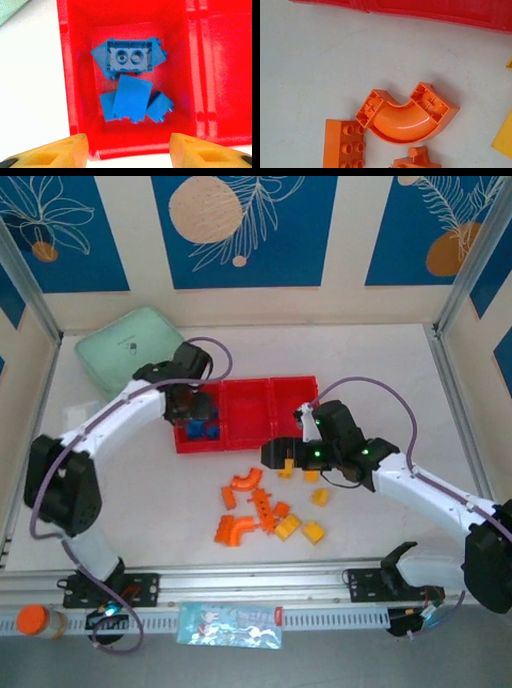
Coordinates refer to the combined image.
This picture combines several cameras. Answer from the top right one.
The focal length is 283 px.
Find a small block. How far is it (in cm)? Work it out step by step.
Pixel: (345, 147)
Edge pixels: (324, 147), (364, 149)
Apparent span = √((364 − 324)² + (149 − 147)²) = 40 px
Physical span ≈ 3.6 cm
Depth = focal length × physical span / apparent span = 283 × 3.6 / 40 = 25.5 cm
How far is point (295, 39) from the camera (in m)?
0.347
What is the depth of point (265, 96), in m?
0.374
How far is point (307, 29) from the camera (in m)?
0.335
